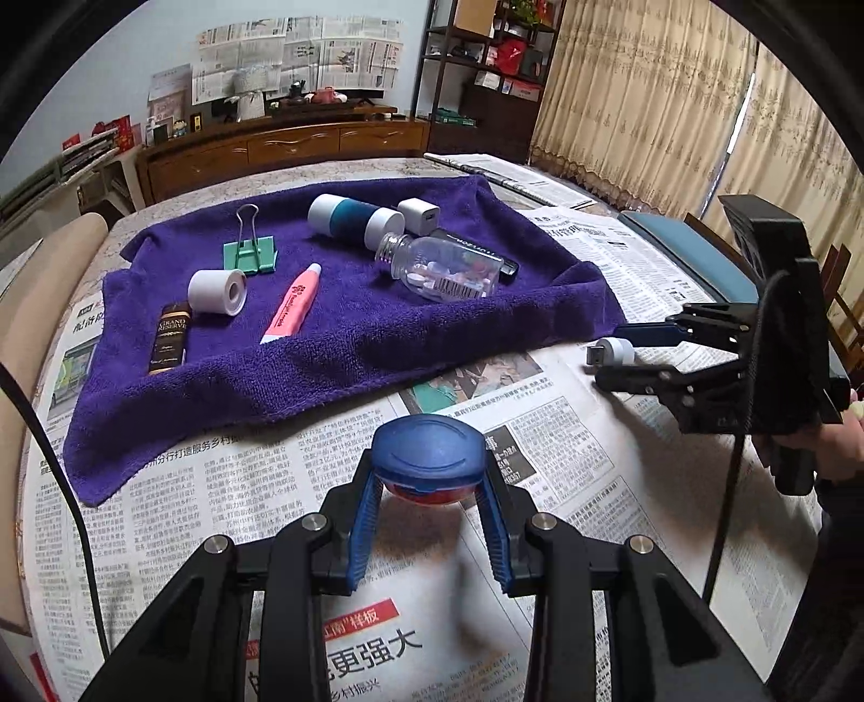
Compute the real length of the blue lid located at (418, 452). Measure in cm.
Answer:
About 3.5 cm, I think.
Please identify which of the white charger located at (421, 215) and the purple towel located at (367, 335) is nearest the camera.
Answer:
The purple towel sits closer.
